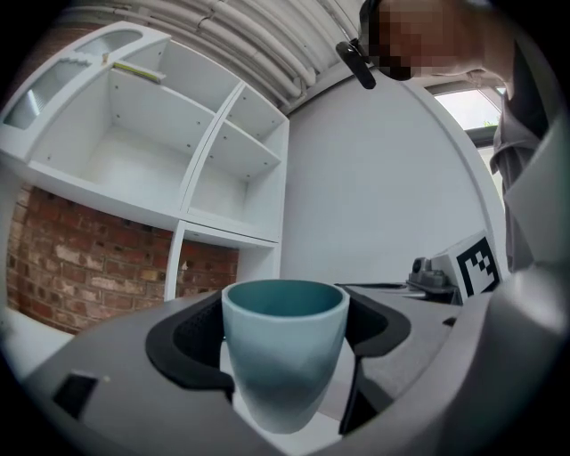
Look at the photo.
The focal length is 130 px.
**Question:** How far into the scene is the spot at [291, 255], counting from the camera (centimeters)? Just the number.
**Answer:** 78.8

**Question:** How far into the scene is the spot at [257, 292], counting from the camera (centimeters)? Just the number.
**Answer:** 9.8

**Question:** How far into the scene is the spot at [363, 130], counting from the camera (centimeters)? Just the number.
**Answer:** 63.4

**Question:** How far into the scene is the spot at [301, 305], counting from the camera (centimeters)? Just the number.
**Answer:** 9.7

